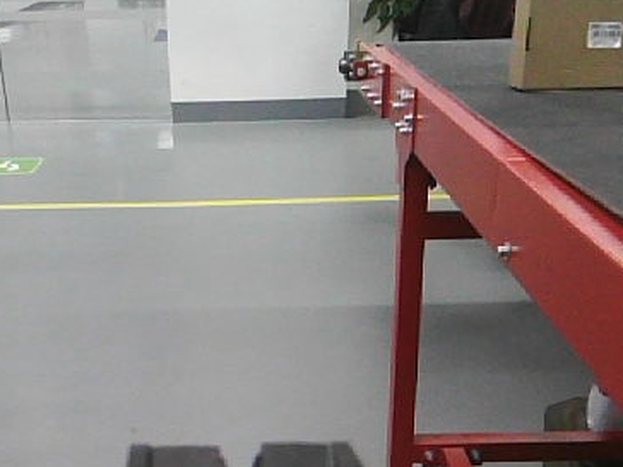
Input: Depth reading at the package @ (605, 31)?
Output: 1.26 m
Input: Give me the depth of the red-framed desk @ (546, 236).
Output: 0.79 m
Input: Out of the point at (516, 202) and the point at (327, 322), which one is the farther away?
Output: the point at (327, 322)
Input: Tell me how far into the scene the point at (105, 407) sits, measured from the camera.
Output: 1.81 m
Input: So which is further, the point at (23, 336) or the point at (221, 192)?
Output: the point at (221, 192)
